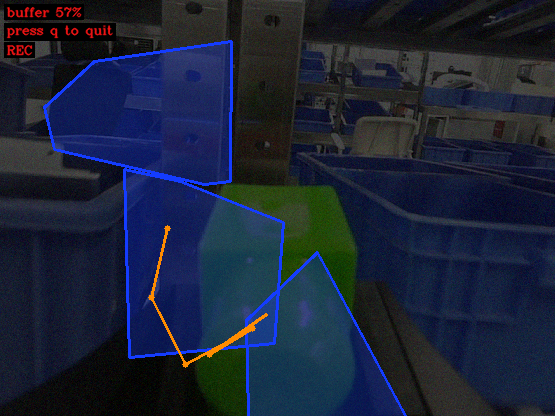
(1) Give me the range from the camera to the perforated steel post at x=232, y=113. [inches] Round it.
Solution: 13
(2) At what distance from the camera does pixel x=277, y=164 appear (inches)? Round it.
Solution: 13
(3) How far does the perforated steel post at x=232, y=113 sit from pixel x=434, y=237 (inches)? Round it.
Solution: 7
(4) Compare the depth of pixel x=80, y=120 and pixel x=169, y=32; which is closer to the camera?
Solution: pixel x=169, y=32
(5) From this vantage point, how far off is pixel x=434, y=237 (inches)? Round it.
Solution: 13
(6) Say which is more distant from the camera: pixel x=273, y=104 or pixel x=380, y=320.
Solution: pixel x=273, y=104
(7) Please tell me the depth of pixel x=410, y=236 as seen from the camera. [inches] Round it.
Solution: 13
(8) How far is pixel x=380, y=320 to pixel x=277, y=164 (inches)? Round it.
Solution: 10
